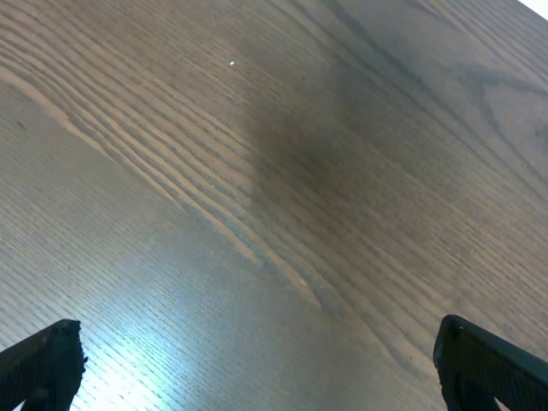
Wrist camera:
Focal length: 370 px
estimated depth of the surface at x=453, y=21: 35.9 centimetres
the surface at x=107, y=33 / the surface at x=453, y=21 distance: 31.8 centimetres
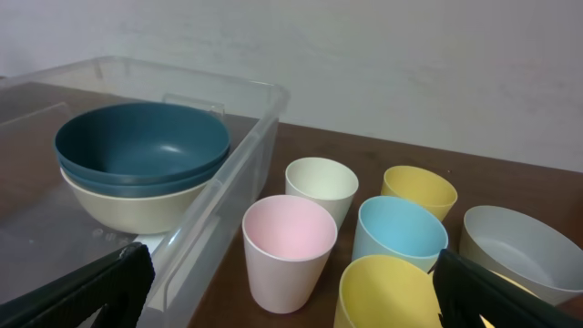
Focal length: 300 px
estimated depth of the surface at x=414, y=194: 35.5 centimetres
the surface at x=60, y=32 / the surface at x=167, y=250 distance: 68.8 centimetres
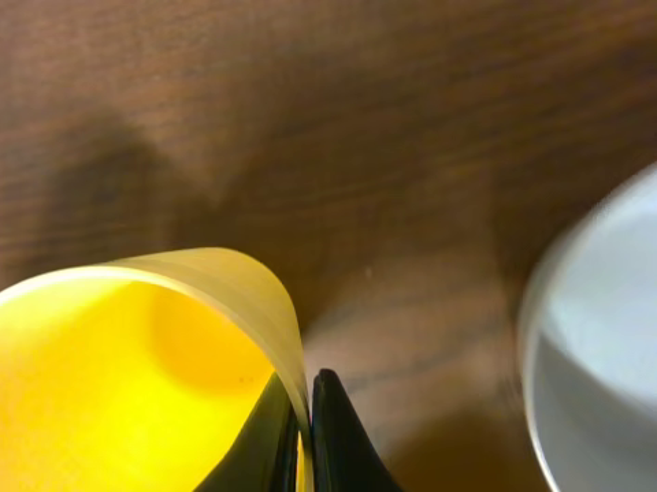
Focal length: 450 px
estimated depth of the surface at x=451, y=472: 16.1 centimetres
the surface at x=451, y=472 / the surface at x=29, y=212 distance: 19.4 centimetres
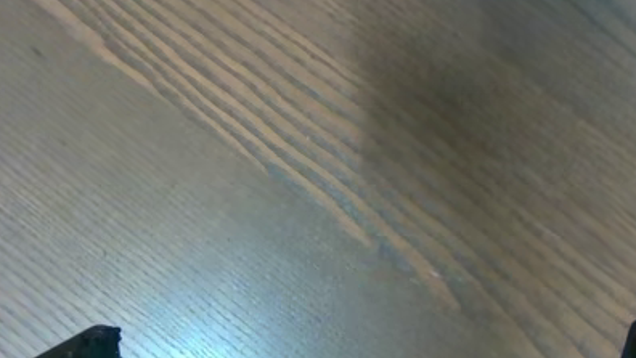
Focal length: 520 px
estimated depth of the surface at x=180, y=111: 31.4 centimetres
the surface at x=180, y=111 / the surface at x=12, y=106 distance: 9.6 centimetres
